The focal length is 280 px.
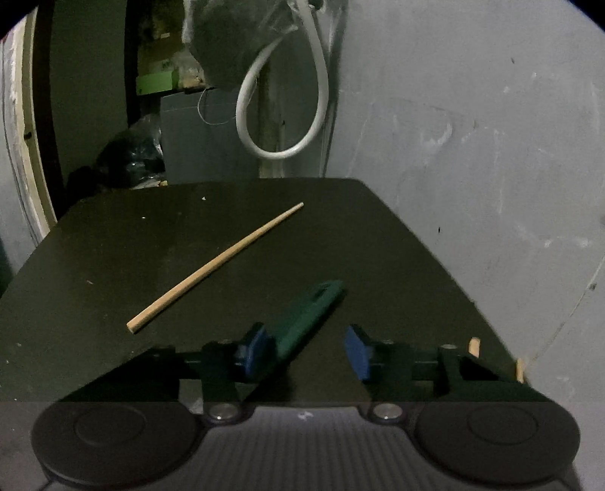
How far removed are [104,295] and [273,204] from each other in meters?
0.217

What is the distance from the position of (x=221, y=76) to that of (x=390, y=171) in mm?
383

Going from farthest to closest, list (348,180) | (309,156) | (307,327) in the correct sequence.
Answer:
1. (309,156)
2. (348,180)
3. (307,327)

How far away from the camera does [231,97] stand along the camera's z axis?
801 mm

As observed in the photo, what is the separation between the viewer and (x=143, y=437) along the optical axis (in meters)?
0.039

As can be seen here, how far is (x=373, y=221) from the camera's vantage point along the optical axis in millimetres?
314

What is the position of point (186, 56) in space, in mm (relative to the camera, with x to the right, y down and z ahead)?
(-757, -1302, 1301)

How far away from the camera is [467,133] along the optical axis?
0.200m

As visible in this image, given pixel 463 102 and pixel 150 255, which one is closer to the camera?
pixel 463 102

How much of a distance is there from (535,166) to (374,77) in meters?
0.300

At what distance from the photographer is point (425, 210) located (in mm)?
282

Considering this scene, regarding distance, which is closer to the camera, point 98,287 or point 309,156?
point 98,287

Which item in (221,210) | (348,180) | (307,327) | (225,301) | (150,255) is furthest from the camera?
(348,180)

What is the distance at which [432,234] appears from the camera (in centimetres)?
27.6

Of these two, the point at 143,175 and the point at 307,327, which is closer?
the point at 307,327

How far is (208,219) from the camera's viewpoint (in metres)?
0.296

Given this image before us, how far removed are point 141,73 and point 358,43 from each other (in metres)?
1.656

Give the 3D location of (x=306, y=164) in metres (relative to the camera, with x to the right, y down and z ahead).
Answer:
(-0.001, -0.227, 0.624)

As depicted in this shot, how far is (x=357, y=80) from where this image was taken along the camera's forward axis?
39.7cm

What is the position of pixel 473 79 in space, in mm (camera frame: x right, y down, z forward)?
(144, -159, 173)

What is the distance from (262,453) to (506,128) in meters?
0.239

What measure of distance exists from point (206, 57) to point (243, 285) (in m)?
0.458

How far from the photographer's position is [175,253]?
0.243 m
